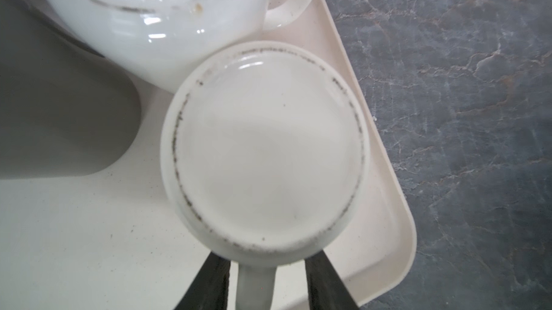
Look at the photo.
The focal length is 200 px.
Which vertical line of a 3x3 composition grid lies farther from the grey mug at column 34, row 110: left or right?
Answer:
right
If the picture were gradually cropped from its right side, which of the grey mug at column 34, row 110 or the white mug at column 160, row 15 would survive longer?
Answer:
the grey mug
The tray at column 66, row 250 should sit in the middle of the final image. Adding canvas is not allowed, only trimming: which side, left or right?
Answer:
right
Suppose the arm on whichever side of the frame is closer handles the white mug at column 160, row 15. Is that the right-side arm?
Answer:
no
If y coordinates were measured upward from the bottom edge of the photo, which of the grey mug at column 34, row 110 or the white mug at column 160, row 15 would have the smaller y?
Answer:
the grey mug
